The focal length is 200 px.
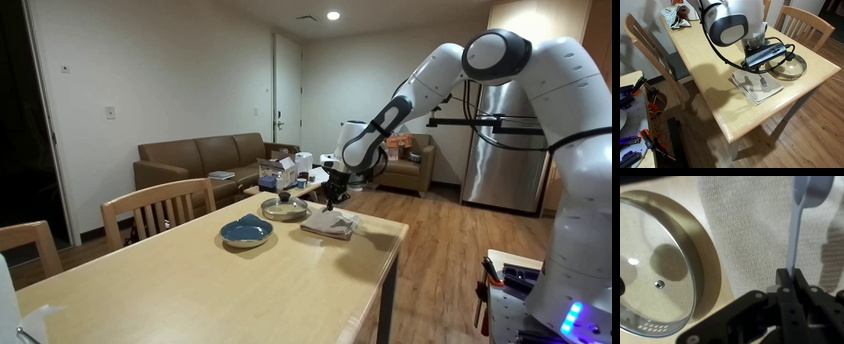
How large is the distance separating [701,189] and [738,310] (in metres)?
0.167

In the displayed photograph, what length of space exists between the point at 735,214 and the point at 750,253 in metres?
0.047

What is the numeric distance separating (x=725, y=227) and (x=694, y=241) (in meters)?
0.052

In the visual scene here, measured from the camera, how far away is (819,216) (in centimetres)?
18.9

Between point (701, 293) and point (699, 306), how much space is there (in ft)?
0.090

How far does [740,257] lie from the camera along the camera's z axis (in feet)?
0.762

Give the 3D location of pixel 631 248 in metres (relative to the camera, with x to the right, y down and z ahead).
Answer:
(-0.142, -0.015, 0.300)

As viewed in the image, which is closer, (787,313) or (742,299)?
(787,313)

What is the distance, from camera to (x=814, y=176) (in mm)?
113

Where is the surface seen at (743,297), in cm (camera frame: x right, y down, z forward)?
(0.7, 2.3, 11.8)

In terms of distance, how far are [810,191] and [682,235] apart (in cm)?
17.4

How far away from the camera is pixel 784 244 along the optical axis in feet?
0.692

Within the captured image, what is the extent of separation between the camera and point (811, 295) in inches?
4.66

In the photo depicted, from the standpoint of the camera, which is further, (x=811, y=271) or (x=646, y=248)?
(x=646, y=248)

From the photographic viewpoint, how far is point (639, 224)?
278mm

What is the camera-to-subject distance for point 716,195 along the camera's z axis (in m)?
0.222

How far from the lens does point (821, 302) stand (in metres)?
0.104

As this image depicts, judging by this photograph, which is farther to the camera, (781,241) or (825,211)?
(781,241)

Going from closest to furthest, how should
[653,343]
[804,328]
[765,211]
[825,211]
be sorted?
[804,328] → [825,211] → [765,211] → [653,343]

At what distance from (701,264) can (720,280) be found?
0.107ft

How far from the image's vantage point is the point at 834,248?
19.3cm

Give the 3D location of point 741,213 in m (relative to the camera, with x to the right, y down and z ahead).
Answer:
(0.011, -0.051, 0.218)

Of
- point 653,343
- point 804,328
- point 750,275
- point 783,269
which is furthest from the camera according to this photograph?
point 653,343
